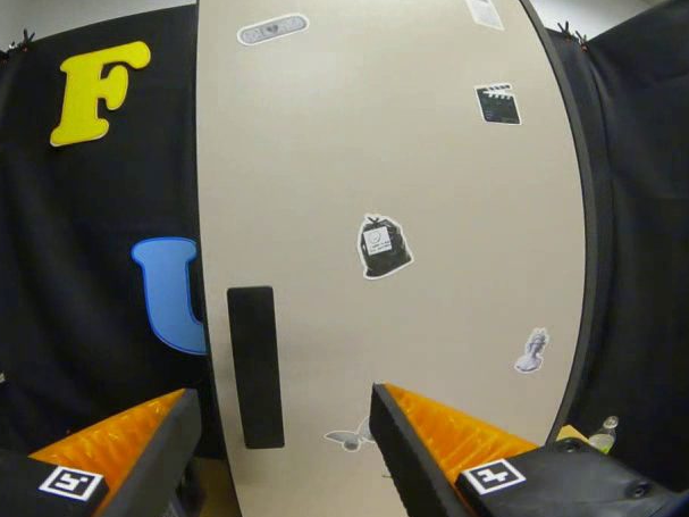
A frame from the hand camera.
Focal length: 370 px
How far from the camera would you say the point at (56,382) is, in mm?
It's about 713 millimeters away.
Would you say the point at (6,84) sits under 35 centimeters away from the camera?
no
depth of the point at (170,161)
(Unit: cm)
Its depth is about 75.5 centimeters.
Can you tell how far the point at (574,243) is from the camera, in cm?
The camera is 32.1 centimeters from the point at (574,243).
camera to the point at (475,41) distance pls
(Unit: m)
Somewhere near 0.292 meters.
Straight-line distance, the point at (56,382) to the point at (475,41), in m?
1.162 meters
